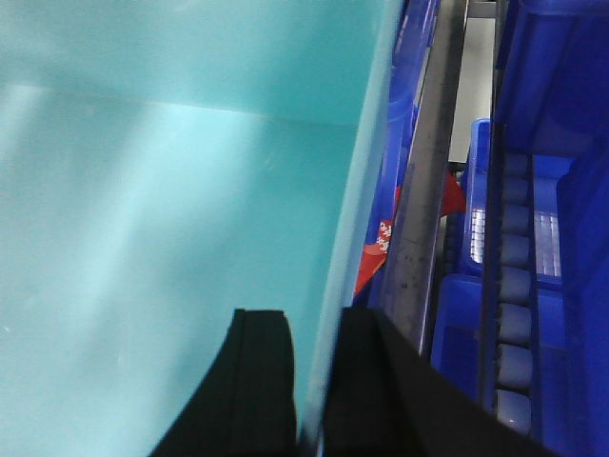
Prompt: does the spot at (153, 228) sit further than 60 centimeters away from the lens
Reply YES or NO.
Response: NO

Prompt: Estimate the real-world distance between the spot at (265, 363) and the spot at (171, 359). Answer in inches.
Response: 5.6 inches

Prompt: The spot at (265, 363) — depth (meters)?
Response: 0.090 meters

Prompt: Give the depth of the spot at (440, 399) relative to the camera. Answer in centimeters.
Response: 7.6 centimeters

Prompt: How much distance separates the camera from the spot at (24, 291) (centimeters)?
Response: 22.1 centimeters

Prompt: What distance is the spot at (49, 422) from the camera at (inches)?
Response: 8.3 inches

